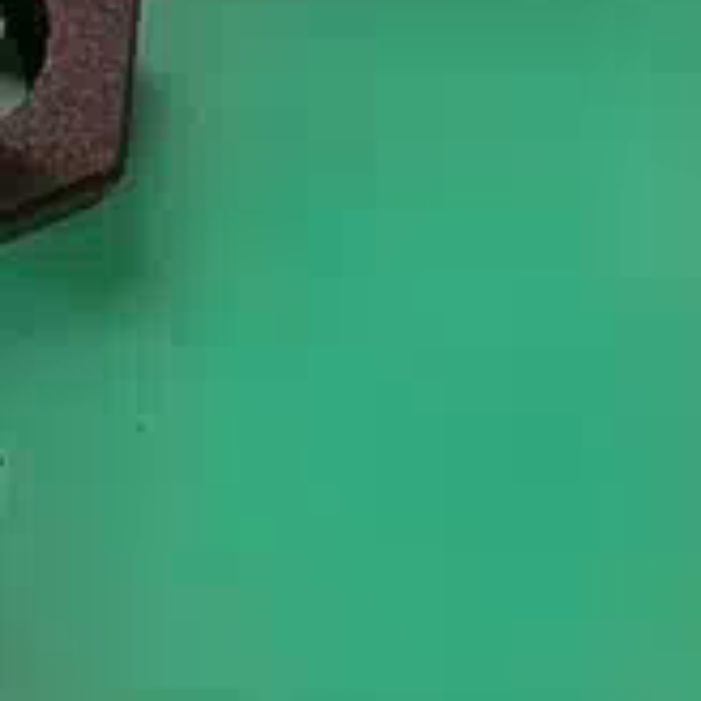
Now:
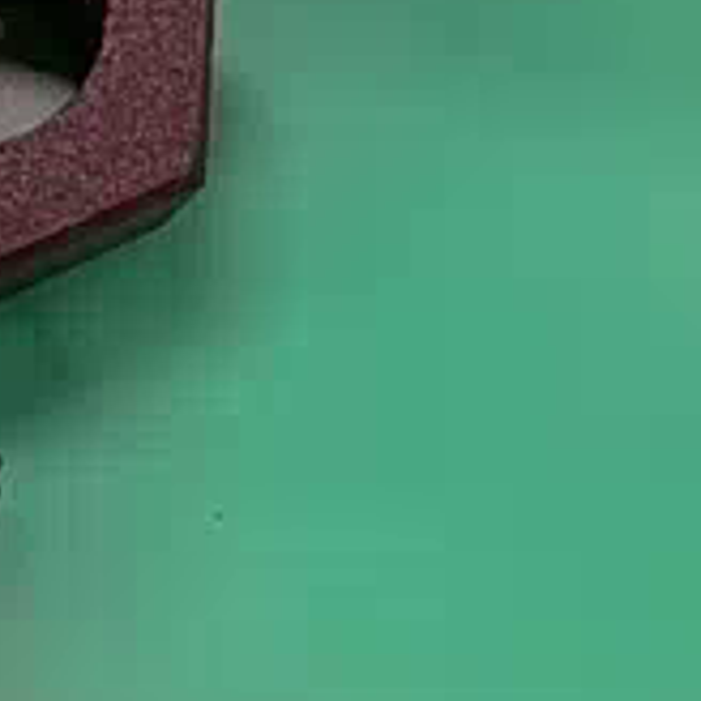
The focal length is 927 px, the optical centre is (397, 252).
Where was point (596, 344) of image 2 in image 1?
[476, 292]
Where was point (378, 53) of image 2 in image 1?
[286, 49]
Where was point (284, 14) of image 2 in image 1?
[204, 19]
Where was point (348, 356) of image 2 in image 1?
[263, 305]
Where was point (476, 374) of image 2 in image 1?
[372, 318]
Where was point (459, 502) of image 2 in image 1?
[358, 423]
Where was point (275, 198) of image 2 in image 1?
[199, 175]
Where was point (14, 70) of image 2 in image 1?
out of view
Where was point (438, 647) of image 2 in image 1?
[341, 540]
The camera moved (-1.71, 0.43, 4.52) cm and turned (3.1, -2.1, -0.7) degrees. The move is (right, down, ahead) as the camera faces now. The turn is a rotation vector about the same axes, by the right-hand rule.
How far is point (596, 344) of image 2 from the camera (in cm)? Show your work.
Same point in image 1: (476, 292)
Lens distortion: small
With the camera's turn undone = (476, 292) rotated by (-3.1, 2.1, 0.7) degrees = (510, 344)
Shift in x = 510 - 596 = -86 px
Pixels from centre = 510 - 397 = 113 px
Depth = (focal length * move right - pixels from centre * move ahead) / shift = (927 * (-1.71) - 113 * 4.52) / (-86) = (-1585.17 - 510.76) / (-86) = -2095.93 / (-86) = 24.4 cm
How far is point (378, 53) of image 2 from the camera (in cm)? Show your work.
Same point in image 1: (286, 49)
Lens distortion: small
With the camera's turn undone = (286, 49) rotated by (-3.1, 2.1, 0.7) degrees = (323, 101)
Shift in x = 323 - 378 = -55 px
Pixels from centre = 323 - 397 = -74 px
Depth = (focal length * move right - pixels from centre * move ahead) / shift = (927 * (-1.71) - (-74) * 4.52) / (-55) = (-1585.17 - (-334.48)) / (-55) = -1250.69 / (-55) = 22.7 cm
